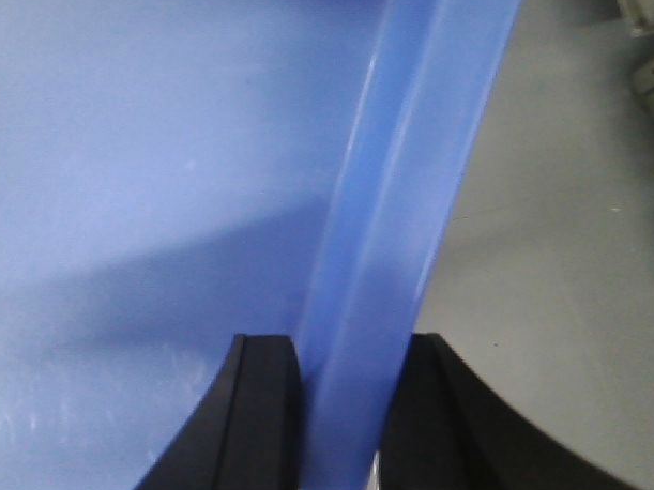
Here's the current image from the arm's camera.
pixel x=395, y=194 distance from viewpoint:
4.2 inches.
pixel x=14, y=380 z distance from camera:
5.5 inches.
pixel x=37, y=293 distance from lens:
5.4 inches.
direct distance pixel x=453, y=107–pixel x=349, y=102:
1.6 inches.
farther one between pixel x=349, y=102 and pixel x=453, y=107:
Pixel x=349, y=102.
